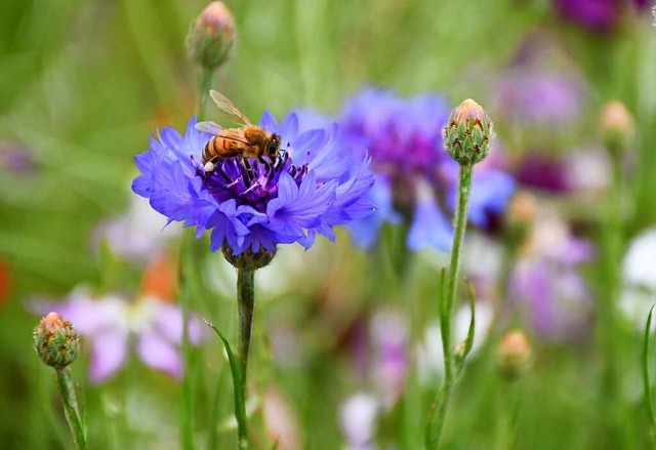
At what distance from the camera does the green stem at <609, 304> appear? approximately 36.0 cm
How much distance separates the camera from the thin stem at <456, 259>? approximately 23.3 cm
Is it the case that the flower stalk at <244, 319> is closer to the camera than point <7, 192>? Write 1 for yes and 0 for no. 1
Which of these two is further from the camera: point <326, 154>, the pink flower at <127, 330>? the pink flower at <127, 330>
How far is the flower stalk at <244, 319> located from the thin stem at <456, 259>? approximately 3.3 cm
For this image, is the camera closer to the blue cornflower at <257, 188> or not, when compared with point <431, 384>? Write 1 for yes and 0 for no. 1
